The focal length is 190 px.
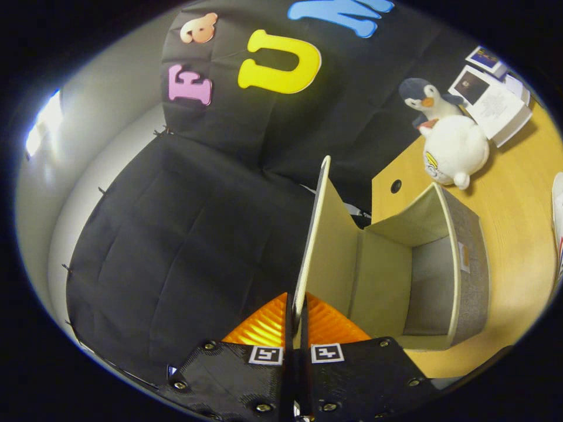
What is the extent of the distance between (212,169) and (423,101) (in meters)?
0.958

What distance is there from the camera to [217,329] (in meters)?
0.630

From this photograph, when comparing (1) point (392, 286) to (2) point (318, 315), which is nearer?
(2) point (318, 315)

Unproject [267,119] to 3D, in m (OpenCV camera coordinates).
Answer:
(-0.070, -0.463, 0.758)

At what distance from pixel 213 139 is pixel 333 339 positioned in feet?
3.658

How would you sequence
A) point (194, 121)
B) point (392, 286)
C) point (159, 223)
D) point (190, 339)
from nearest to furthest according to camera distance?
point (392, 286)
point (190, 339)
point (159, 223)
point (194, 121)

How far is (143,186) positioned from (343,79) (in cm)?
105.7

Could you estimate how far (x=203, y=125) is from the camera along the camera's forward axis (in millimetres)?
883

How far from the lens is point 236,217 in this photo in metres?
0.874

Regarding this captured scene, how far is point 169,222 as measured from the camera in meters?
0.783

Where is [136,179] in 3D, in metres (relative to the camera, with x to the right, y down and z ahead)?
(-0.797, -0.205, 0.824)

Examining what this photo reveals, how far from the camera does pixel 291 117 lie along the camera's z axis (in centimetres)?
71.2

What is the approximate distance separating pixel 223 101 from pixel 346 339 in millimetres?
973

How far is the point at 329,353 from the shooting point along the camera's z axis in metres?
0.058

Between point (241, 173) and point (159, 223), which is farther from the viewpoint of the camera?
point (241, 173)

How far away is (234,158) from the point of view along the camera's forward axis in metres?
1.017

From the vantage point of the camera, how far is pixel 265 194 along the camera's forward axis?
955 mm

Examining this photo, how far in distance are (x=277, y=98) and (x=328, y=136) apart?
283 mm

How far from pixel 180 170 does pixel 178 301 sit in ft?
2.402

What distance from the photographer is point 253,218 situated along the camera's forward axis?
89.1cm

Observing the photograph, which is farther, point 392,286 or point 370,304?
point 392,286

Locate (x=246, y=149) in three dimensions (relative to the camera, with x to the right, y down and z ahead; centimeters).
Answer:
(-18.8, -37.2, 96.3)

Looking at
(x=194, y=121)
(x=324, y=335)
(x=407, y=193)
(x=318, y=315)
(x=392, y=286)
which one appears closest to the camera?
(x=324, y=335)
